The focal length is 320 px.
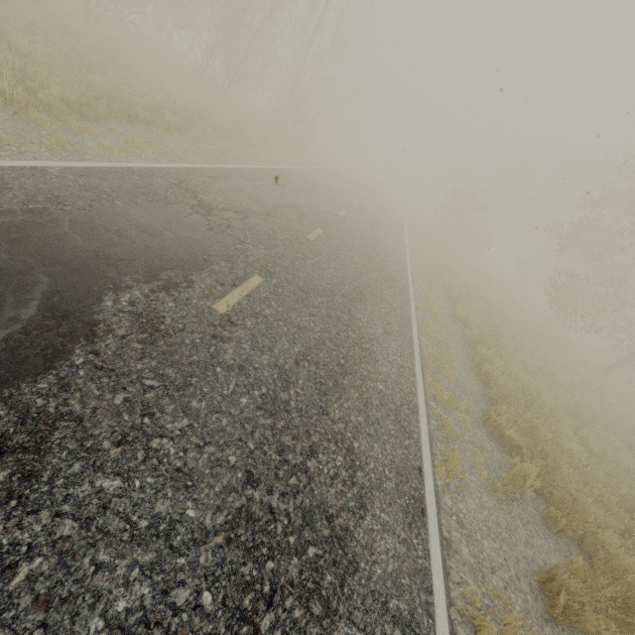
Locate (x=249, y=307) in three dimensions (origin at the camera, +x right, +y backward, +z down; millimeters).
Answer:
(-1021, -4770, -157)

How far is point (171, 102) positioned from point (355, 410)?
39.6 feet

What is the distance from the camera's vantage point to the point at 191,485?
2533 mm

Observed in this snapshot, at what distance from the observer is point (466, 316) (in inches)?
453

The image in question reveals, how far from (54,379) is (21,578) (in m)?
1.35

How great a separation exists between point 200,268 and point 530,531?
21.2 ft

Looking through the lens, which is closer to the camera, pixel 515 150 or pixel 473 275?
pixel 473 275

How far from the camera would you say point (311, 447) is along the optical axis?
348 cm

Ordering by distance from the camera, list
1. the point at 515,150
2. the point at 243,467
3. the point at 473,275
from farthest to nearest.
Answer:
the point at 515,150 > the point at 473,275 > the point at 243,467

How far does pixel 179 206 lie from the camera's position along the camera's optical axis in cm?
607

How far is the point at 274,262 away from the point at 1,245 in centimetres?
393

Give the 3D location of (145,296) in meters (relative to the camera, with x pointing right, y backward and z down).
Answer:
(-2.06, -3.80, -0.26)

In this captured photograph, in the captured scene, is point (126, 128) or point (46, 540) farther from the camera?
point (126, 128)

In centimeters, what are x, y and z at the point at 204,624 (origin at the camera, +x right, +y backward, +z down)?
(-71, -199, 193)

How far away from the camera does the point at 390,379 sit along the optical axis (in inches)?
219

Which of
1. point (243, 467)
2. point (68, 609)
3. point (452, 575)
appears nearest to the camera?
point (68, 609)

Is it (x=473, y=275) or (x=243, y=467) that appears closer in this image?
(x=243, y=467)

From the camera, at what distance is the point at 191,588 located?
2.08 meters

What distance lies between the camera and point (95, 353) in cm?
292

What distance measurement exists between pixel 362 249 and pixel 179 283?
25.4 ft

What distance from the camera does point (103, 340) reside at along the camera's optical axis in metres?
3.06

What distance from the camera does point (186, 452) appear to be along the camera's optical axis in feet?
8.84
